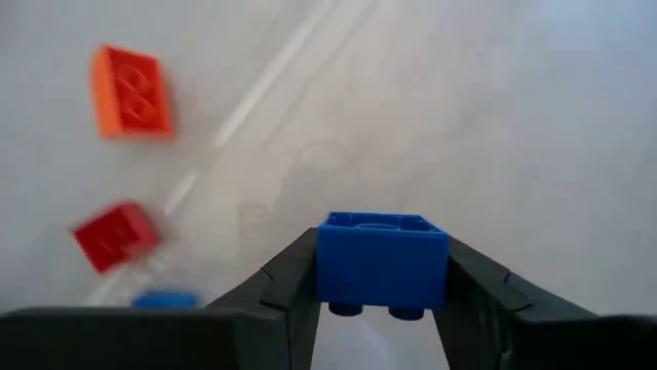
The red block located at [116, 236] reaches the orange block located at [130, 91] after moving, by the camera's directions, 1.2 centimeters to the right, 8.0 centimeters up and 0.6 centimeters back.
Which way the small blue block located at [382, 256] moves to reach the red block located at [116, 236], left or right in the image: left.
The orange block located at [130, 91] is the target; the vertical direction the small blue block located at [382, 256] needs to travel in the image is up.
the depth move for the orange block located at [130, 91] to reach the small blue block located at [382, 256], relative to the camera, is closer
